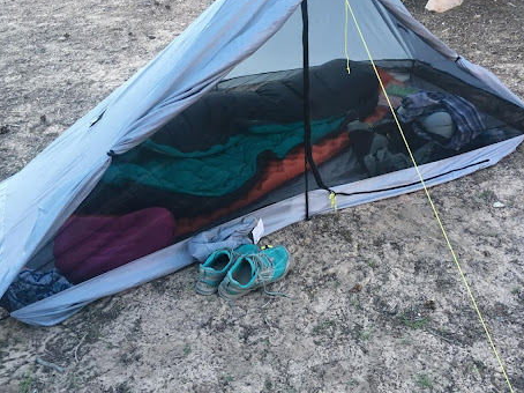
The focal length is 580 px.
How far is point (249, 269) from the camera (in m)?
2.715
